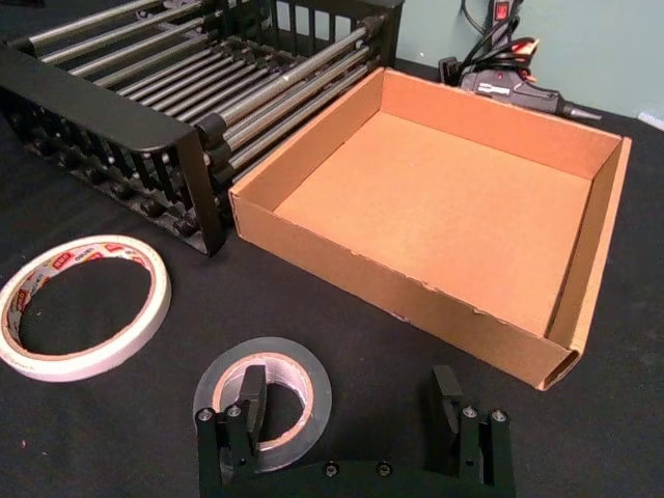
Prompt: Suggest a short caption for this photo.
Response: Open box, rod rack and tape rolls

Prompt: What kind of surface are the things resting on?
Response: They are resting on a flat surface that looks covered in black cloth.

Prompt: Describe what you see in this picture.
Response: An empty, open cardboard box sits on a dark surface beside a black rack fitted with metal rods. Two rolls of tape, one white and one grey, lie in front, and a dark tool with a cord is behind the box. The black jaws of a gripper reach in from the bottom edge.

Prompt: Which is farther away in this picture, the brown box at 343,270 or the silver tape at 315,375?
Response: the brown box

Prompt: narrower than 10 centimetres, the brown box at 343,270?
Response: nope

